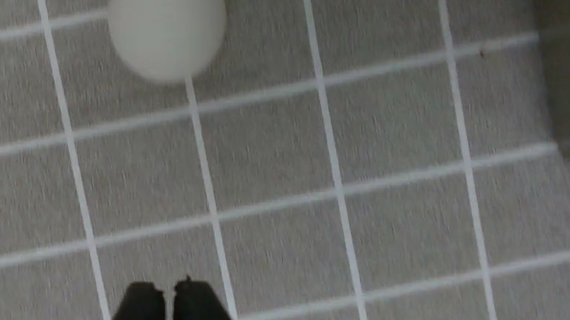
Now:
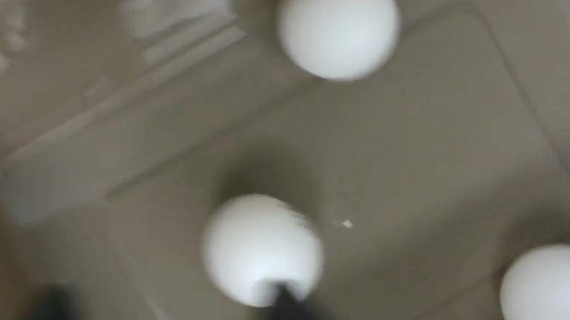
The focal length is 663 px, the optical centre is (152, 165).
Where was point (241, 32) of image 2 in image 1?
out of view
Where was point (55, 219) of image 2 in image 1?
out of view
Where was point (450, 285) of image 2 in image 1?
out of view
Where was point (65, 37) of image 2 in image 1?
out of view
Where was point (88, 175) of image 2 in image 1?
out of view
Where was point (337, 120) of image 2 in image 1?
out of view
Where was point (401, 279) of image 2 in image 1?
out of view
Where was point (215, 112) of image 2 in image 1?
out of view
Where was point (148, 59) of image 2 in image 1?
out of view
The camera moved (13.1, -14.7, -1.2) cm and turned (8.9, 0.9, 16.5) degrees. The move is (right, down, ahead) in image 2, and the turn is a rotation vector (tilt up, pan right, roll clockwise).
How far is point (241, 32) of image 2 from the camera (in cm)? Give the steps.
Match in image 1: out of view, so can't triangulate
Depth by eye ≈ 26.7 cm
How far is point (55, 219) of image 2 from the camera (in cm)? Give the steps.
Match in image 1: out of view, so can't triangulate
Depth by eye ≈ 26.6 cm
